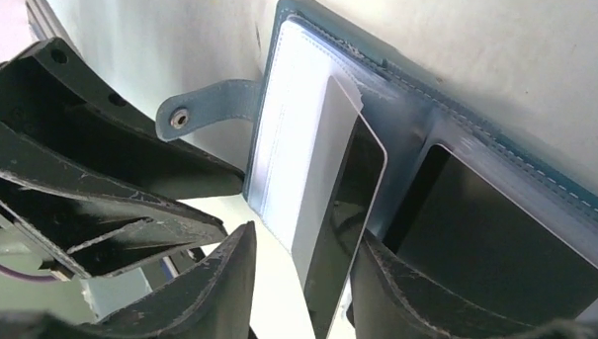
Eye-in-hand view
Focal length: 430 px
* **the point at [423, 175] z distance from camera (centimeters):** 12.9
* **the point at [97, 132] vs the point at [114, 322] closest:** point at [114, 322]
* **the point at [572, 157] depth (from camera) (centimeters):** 10.2
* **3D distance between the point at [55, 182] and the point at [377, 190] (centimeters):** 13.7
